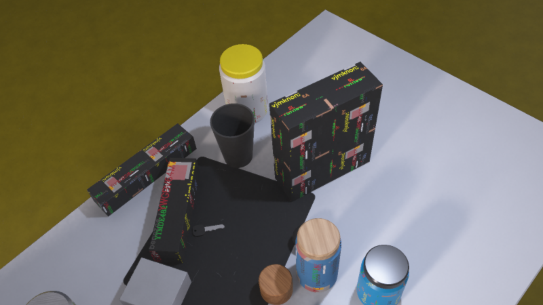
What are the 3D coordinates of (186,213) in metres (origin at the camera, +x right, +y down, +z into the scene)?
(-0.138, 0.100, 0.867)

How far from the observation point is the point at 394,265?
2.386 ft

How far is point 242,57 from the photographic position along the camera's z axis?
928 millimetres

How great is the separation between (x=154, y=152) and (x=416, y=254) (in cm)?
47.3

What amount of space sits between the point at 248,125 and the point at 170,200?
188 millimetres

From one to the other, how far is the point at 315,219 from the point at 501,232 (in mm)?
328

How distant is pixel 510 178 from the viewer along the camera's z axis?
3.007ft

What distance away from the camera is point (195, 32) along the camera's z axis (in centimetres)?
232.6

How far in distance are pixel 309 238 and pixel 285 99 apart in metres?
0.204

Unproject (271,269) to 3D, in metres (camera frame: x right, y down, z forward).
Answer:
(-0.001, 0.175, 0.797)

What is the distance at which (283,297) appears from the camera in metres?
0.785

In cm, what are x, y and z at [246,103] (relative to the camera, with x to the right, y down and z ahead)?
(-4.6, -8.9, 96.2)

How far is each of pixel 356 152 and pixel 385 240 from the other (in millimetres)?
153

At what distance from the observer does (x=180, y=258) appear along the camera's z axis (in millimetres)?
837

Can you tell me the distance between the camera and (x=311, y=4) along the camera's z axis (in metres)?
2.398

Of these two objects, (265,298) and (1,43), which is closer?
(265,298)

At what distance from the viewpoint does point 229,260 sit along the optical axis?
2.789ft

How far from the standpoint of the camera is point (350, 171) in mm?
938

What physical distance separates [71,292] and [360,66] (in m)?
0.572
